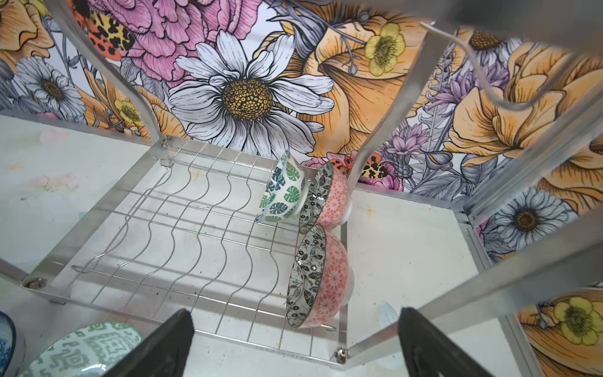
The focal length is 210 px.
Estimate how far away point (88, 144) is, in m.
0.46
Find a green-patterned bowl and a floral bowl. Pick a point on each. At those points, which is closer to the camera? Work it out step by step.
Green-patterned bowl: pixel (91, 350), depth ≈ 23.5 cm
Floral bowl: pixel (285, 193), depth ≈ 29.7 cm
Comparison: 23.5 < 29.7
Closer: green-patterned bowl
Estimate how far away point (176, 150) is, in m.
0.43
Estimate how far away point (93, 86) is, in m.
0.45
